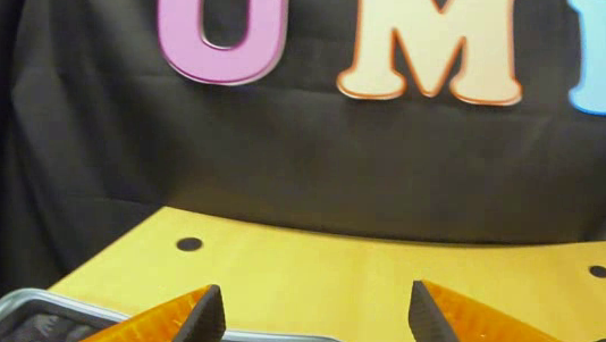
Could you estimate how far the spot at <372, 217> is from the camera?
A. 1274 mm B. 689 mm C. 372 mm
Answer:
B
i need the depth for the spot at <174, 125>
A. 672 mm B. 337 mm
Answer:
A
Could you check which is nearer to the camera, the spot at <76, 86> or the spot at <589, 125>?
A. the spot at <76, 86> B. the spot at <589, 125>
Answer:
B
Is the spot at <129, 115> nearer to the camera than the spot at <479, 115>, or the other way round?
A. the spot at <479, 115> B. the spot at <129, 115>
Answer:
A
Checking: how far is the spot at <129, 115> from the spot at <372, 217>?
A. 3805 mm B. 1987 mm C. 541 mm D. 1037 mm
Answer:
C
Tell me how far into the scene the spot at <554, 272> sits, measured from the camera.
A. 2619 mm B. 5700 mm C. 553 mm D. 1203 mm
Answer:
C
